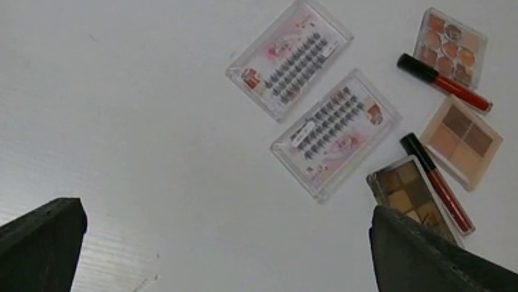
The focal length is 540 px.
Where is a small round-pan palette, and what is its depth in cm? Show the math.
Pixel: (450, 47)
Edge pixels: (419, 32), (481, 64)
Apparent size = √((481 - 419)² + (64 - 32)²) = 70 px
Actual size ≈ 7.3 cm
Depth = focal length · actual size / apparent size = 540 · 7.3 / 70 = 56.3 cm
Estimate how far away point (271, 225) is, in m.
0.43
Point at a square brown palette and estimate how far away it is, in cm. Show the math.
Pixel: (465, 143)
Edge pixels: (434, 117), (487, 166)
Apparent size = √((487 - 434)² + (166 - 117)²) = 72 px
Actual size ≈ 6.9 cm
Depth = focal length · actual size / apparent size = 540 · 6.9 / 72 = 51.8 cm
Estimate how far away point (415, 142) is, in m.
0.48
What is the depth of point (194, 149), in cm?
43.0
